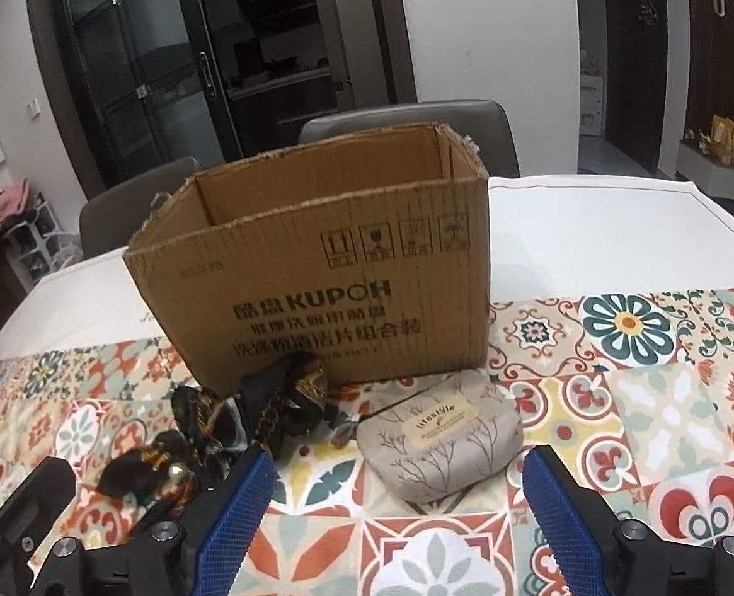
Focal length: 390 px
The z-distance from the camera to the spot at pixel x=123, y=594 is 53mm.
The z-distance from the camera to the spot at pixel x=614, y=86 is 2452mm.
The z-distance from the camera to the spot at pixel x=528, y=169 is 1325mm.
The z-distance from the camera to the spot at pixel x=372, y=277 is 229mm.
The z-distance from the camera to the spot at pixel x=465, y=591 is 161mm.
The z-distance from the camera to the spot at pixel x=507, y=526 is 186mm.
